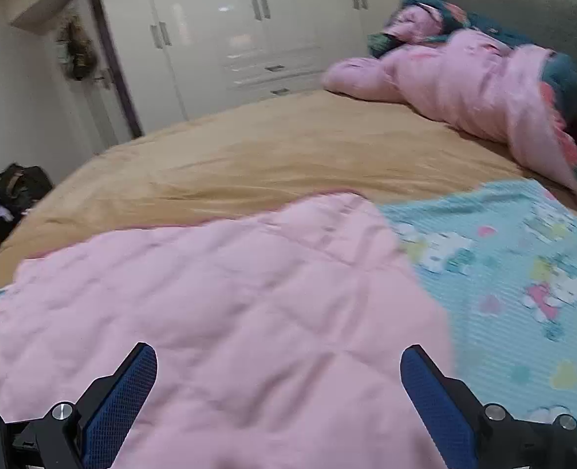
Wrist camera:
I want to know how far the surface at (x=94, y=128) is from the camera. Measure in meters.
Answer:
Looks like 2.559 meters.
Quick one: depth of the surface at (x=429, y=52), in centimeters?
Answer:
It's roughly 78.0 centimeters from the lens.
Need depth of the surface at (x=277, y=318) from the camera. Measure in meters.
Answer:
0.193 meters or so.
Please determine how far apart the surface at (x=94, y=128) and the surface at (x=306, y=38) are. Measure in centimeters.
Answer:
224.8 centimeters
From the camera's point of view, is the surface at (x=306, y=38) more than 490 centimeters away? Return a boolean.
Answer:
False
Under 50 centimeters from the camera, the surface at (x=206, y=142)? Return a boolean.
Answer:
False
